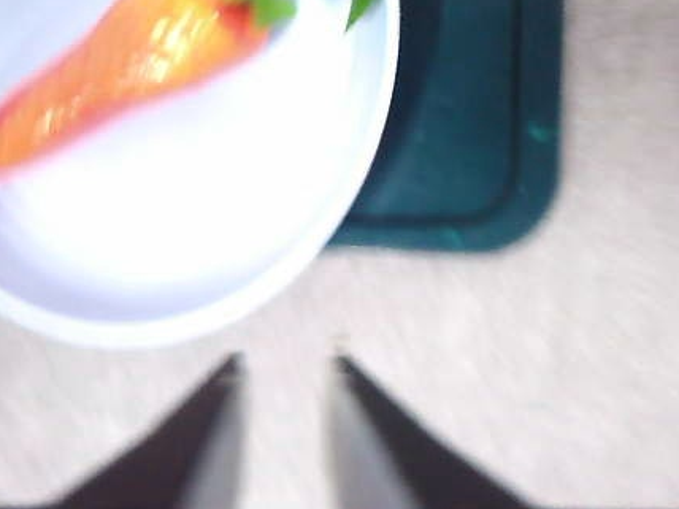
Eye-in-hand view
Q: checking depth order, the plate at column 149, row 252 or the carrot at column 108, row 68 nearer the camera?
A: The carrot
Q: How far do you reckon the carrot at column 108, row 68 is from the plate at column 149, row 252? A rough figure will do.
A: Approx. 7 cm
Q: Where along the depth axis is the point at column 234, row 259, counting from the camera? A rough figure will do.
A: Approx. 24 cm
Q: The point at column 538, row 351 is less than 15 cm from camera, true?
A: No
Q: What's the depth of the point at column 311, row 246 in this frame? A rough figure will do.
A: Approx. 21 cm
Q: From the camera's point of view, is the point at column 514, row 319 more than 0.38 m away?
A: No
